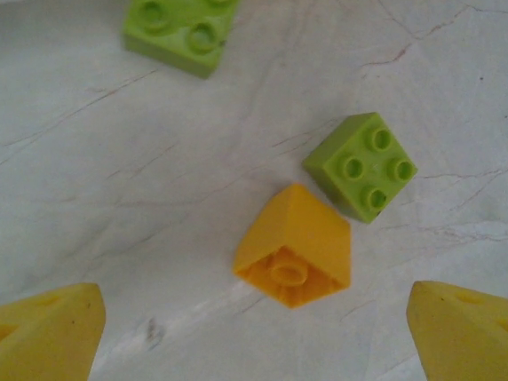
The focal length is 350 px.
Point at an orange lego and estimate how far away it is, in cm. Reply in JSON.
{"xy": [294, 252], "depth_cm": 12.5}
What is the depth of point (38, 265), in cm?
11.9
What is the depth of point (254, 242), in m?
0.13
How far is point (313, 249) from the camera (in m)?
0.12
